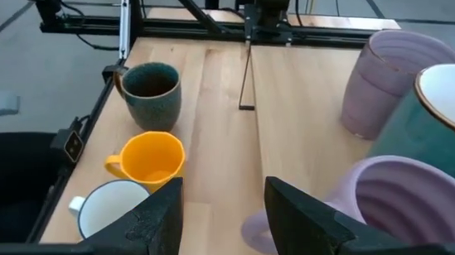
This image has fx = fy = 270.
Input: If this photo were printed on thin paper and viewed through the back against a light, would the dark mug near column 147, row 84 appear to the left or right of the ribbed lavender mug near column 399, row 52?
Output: right
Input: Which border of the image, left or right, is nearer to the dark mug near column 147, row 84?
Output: left
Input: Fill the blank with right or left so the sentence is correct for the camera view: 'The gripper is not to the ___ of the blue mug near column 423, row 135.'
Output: right
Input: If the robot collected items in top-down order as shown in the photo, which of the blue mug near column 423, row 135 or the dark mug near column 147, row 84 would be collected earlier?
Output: the dark mug
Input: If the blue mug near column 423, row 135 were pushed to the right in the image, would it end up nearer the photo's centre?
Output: no
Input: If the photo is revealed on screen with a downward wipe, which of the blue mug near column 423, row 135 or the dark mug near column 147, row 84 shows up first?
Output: the dark mug
